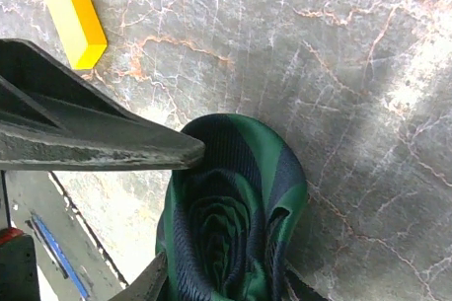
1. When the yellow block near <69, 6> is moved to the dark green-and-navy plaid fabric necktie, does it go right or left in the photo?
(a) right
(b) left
a
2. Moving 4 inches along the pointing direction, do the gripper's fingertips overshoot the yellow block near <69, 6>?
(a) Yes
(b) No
b
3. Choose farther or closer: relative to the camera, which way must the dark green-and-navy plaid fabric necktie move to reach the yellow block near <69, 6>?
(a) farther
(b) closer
a
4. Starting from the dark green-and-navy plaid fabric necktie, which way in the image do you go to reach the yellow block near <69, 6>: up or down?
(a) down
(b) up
b
